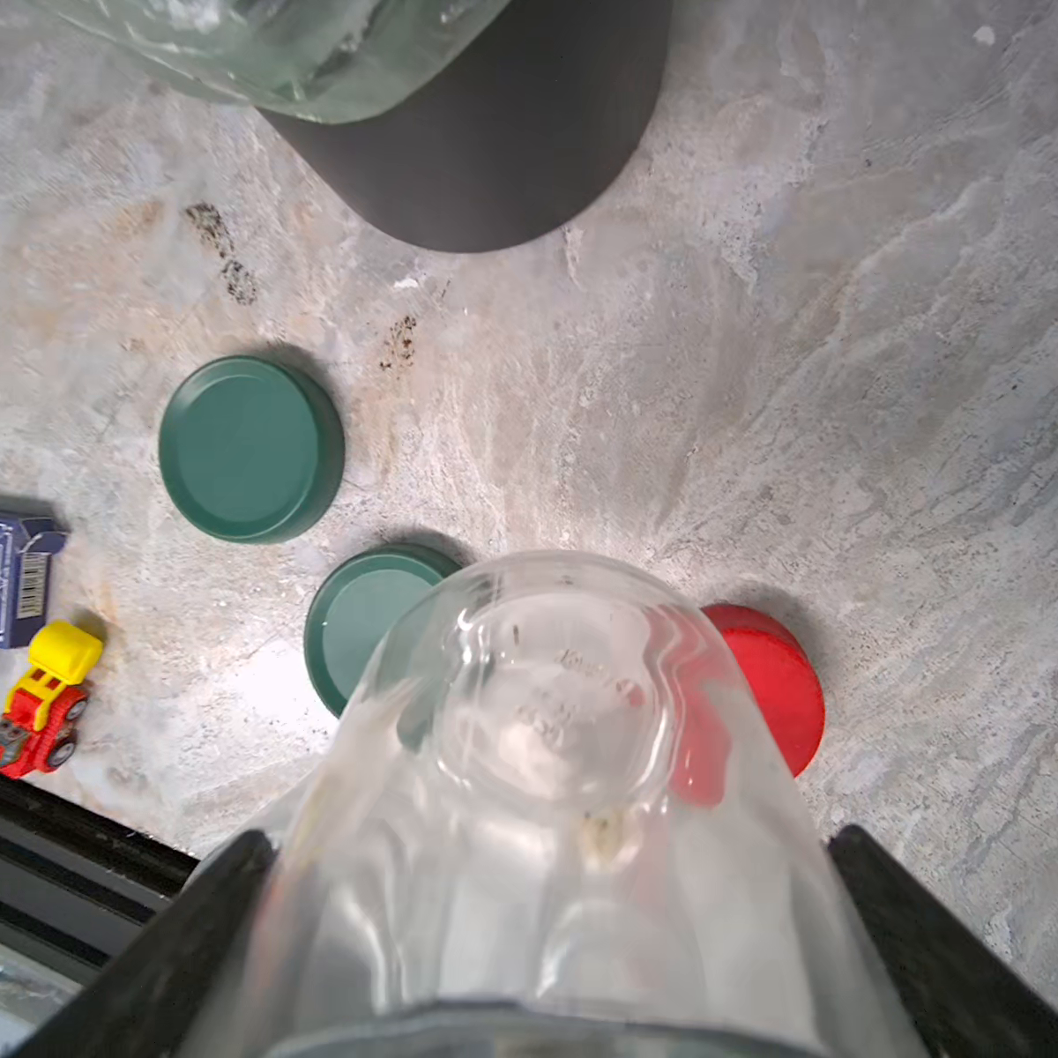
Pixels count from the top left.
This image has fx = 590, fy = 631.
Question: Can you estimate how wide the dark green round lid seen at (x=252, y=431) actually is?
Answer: Around 8.3 cm, I'd say.

